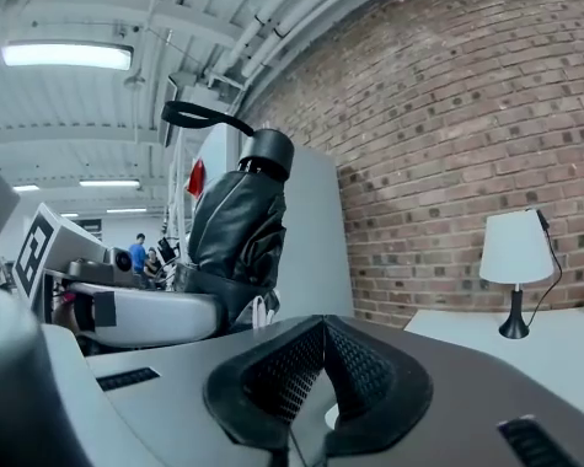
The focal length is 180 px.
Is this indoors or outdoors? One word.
Indoors
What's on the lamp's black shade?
The lamp's shade is white, not black.
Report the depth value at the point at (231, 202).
approx. 12.3cm
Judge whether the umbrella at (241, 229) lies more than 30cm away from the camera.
no
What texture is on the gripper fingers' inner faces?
A grid of small bumps or holes
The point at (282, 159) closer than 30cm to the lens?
yes
